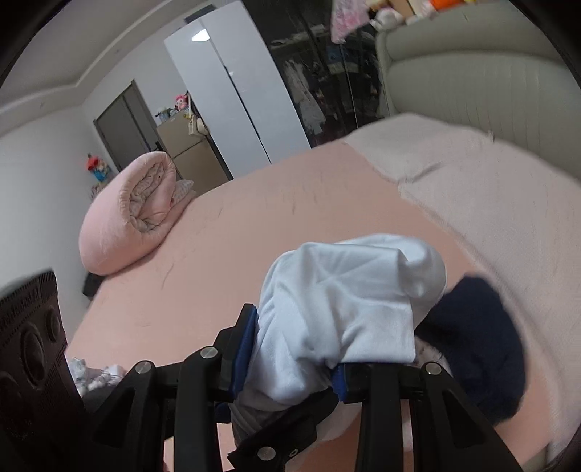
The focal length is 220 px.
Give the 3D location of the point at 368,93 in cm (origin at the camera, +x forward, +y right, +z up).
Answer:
(164.5, 74.7, 148.8)

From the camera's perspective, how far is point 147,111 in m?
1.914

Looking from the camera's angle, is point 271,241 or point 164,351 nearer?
point 164,351

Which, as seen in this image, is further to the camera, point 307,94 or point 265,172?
point 307,94

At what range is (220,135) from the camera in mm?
1830

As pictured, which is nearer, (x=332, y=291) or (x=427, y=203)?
(x=332, y=291)

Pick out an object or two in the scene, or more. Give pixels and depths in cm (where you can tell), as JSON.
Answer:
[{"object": "white garment", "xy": [345, 301], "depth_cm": 8.8}, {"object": "rolled pink duvet", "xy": [131, 214], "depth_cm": 83.3}, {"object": "navy garment", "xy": [479, 344]}]

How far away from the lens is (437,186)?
46.0cm

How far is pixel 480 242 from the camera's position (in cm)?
30.8

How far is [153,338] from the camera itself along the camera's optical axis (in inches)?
19.06

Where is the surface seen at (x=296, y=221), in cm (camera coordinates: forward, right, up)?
(65.1, 2.0, 8.9)

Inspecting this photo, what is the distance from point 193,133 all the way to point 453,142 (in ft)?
6.639

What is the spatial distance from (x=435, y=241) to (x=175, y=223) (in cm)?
121.5

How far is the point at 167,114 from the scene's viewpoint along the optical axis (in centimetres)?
180.5

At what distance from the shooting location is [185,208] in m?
1.277

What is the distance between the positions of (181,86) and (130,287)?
2180 millimetres

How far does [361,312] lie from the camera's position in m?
0.084

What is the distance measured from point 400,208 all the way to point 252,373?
0.541m
